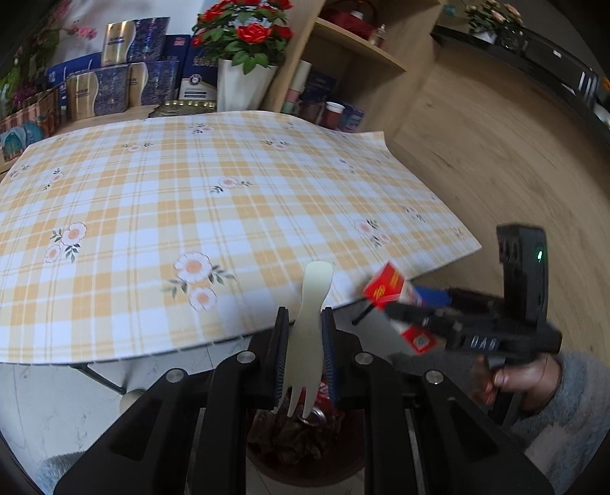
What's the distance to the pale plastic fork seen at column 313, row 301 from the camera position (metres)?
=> about 0.14 m
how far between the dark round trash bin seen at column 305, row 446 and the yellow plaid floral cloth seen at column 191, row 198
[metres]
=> about 0.46 m
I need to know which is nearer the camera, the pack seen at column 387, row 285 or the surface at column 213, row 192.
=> the pack seen at column 387, row 285
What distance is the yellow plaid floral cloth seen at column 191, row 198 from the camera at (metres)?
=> about 0.28 m
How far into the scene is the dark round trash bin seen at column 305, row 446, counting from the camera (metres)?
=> about 0.33 m
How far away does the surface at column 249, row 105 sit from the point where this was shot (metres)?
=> about 0.57 m
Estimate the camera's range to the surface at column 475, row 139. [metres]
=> about 0.56 m
